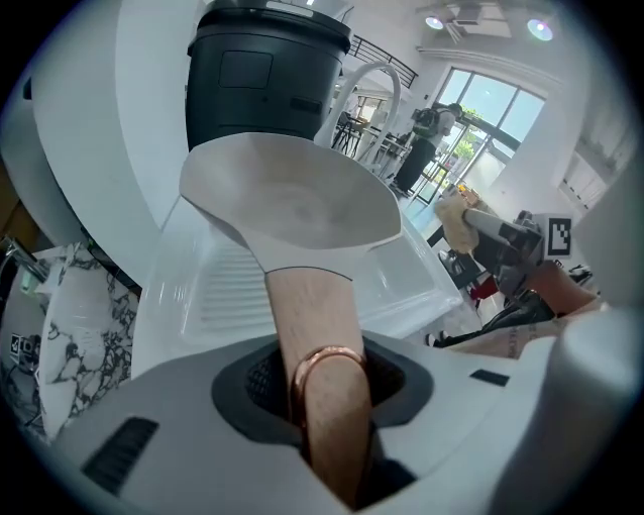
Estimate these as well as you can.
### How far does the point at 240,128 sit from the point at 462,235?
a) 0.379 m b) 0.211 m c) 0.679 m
c) 0.679 m

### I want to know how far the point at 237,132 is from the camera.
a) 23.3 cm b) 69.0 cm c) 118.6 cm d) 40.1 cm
d) 40.1 cm

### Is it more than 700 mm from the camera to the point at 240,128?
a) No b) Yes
a) No

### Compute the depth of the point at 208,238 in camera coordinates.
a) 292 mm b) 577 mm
a) 292 mm

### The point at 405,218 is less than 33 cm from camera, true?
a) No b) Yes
a) No

